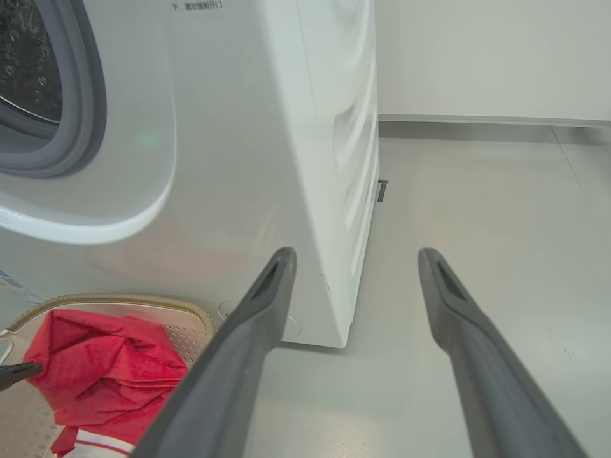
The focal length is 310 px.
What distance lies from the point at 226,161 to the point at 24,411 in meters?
0.409

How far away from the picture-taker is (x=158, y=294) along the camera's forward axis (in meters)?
0.404

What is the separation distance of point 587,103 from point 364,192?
0.568 m

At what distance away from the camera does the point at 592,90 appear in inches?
23.39

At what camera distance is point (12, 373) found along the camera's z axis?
11.92 inches

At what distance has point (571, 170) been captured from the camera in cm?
63.7

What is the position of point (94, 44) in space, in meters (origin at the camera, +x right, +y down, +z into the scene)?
(-0.138, -0.121, 0.224)

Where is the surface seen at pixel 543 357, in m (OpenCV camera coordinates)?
(0.318, 0.172, 0.366)

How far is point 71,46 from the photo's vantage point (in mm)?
224

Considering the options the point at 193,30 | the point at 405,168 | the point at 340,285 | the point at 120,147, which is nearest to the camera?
the point at 193,30

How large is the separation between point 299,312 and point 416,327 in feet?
0.630

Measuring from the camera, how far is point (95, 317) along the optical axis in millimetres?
376

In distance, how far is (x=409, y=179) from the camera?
0.711m

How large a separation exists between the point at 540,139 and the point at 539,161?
0.111 meters

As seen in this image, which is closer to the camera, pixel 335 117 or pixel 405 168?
pixel 335 117

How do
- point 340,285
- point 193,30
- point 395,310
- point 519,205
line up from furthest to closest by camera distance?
point 519,205, point 395,310, point 340,285, point 193,30

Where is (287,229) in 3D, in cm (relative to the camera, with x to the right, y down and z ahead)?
(-1.5, 0.0, 27.2)

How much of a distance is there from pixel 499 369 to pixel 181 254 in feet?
1.051

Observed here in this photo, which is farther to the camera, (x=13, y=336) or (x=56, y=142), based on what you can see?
(x=13, y=336)

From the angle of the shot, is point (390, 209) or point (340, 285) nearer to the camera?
point (340, 285)

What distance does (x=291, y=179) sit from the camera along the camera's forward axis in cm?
23.4

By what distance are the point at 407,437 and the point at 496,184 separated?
555 millimetres

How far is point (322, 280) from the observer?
31.4 cm
